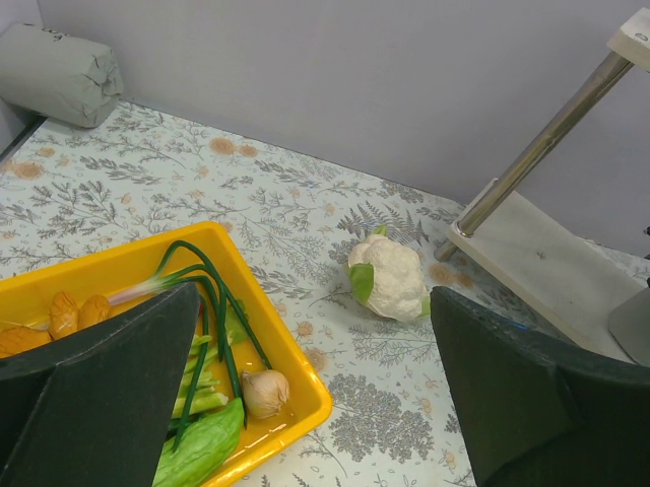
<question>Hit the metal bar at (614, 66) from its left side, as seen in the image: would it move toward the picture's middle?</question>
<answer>no</answer>
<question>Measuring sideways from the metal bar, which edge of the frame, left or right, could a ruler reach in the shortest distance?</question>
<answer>right</answer>
